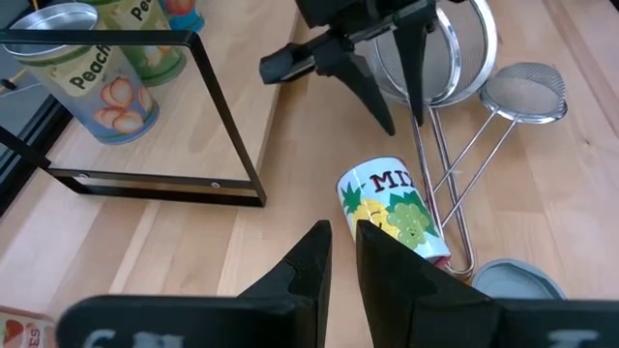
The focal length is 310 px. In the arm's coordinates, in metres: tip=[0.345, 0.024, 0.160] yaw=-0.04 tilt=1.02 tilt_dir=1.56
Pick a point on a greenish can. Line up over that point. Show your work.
Greenish can: at (128, 14)
Spot straight below the gripper: (335, 334)
Error right in the image: about -0.178 m
Error up in the image: about 0.235 m
Image right, in the arm's axes = (cos(yaw), sin(yaw)) = (cos(-0.04), sin(-0.04)) = (0.999, -0.040)
Image up, in the arm's axes = (-sin(yaw), cos(yaw)) = (0.040, 0.999)
Move = error right * image right + error up * image up = -0.178 * (0.999, -0.040) + 0.235 * (0.040, 0.999) = (-0.168, 0.242) m
Goal = tip + move = (0.345, 0.024) + (-0.168, 0.242) = (0.177, 0.266) m
Length of the move = sqrt((-0.168)^2 + 0.242^2) = 0.295 m
Lined up to begin with (within 0.02 m)? 0.295 >= 0.02, so no
